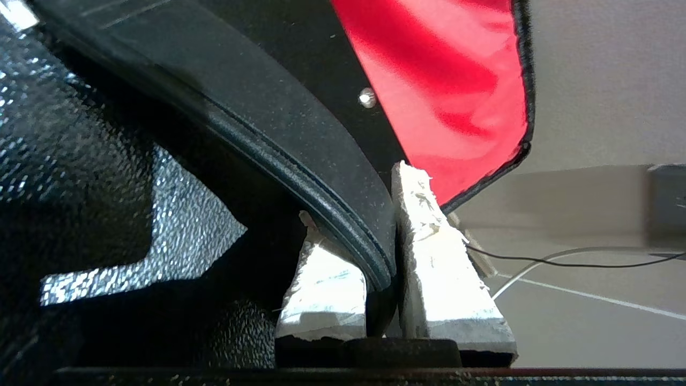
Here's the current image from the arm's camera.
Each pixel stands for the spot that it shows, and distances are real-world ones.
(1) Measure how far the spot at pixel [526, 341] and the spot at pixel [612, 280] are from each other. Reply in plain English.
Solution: The spot at pixel [612, 280] lies at a distance from the spot at pixel [526, 341] of about 213 millimetres.
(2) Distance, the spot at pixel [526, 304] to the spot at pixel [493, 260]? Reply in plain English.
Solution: The segment joining the spot at pixel [526, 304] and the spot at pixel [493, 260] has a length of 122 millimetres.
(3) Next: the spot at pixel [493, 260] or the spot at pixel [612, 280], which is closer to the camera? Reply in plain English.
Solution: Of the two, the spot at pixel [493, 260] and the spot at pixel [612, 280], the one nearest the camera is the spot at pixel [612, 280].
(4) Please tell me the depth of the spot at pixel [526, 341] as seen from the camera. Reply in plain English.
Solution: The spot at pixel [526, 341] sits 615 millimetres from the camera.
